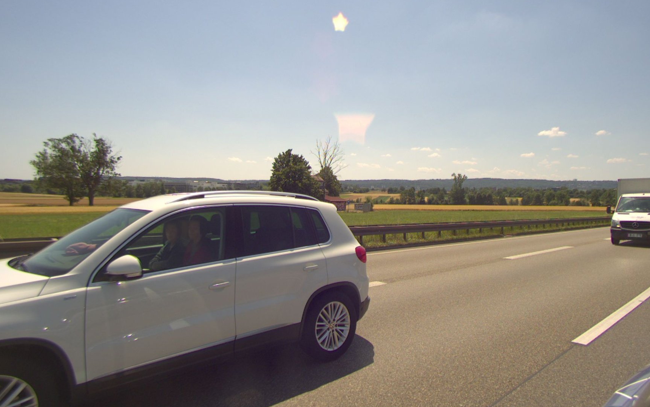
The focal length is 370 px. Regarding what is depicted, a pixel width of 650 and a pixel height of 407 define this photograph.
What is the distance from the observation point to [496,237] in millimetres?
19106

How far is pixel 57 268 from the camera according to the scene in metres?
2.91

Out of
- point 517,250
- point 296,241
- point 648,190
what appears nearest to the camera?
point 296,241

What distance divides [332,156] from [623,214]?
61.1 meters

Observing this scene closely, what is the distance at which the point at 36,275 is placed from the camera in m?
2.85

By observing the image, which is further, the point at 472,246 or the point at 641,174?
the point at 641,174

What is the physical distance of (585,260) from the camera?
35.0 feet

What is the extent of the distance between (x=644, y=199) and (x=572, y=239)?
11.2 feet

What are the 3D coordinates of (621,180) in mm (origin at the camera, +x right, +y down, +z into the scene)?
(14584, -1074, 18416)

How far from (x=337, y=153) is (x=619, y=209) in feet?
200

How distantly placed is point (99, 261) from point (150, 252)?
1.25ft

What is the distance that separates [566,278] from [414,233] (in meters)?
8.82

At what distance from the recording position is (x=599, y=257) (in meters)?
11.6

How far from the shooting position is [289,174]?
79.6 meters

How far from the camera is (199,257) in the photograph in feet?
14.4

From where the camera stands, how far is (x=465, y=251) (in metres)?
13.1

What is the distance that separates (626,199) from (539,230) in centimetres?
645

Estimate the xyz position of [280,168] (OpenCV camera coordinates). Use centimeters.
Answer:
(-941, -704, 7845)

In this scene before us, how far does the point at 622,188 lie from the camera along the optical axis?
18153 millimetres

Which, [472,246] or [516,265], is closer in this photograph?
[516,265]

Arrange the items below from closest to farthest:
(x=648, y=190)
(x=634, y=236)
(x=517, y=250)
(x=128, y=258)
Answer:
(x=128, y=258) → (x=517, y=250) → (x=634, y=236) → (x=648, y=190)

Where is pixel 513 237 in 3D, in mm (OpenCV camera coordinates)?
(9744, 1681, 19287)
